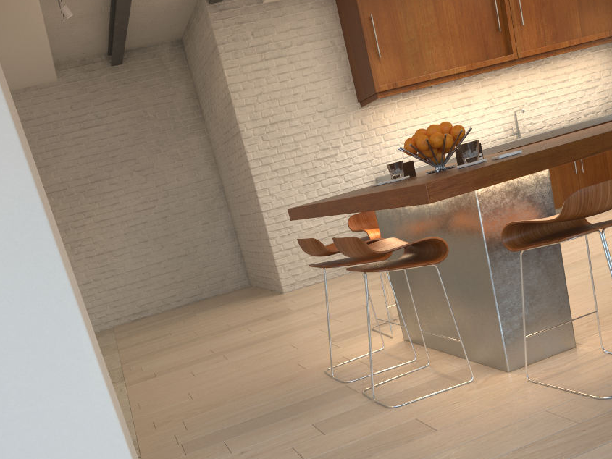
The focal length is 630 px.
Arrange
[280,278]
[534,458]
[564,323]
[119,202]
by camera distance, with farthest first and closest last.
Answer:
[119,202], [280,278], [564,323], [534,458]

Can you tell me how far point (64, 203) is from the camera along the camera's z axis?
7.57 meters

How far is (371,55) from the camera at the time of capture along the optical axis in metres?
6.62

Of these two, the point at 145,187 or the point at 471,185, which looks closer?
the point at 471,185

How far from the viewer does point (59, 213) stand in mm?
7537

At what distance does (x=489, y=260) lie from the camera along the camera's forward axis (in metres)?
2.75

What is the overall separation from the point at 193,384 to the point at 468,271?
198 centimetres

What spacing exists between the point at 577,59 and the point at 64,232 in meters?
6.33

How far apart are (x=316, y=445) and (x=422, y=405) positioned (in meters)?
0.51

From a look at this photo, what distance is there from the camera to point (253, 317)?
5.84 meters

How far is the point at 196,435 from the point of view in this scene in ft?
9.75

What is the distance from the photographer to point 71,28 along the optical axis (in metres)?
6.61

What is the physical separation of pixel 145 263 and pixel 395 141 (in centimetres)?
330

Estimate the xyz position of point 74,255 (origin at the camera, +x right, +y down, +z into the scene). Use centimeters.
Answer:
(-277, 30, 757)

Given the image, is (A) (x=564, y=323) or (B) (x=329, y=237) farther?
(B) (x=329, y=237)

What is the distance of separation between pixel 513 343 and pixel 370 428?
0.77 meters

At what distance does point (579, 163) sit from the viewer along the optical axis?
7.22 m

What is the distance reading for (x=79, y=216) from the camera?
7.61 m

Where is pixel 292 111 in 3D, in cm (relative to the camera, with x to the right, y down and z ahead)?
(-14, -118, 684)

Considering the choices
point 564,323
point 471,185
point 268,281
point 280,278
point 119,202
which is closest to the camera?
point 471,185

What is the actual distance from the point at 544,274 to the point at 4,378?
223 centimetres

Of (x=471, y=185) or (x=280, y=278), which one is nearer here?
(x=471, y=185)

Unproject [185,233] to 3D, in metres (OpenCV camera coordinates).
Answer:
(-1.50, 0.05, 7.99)
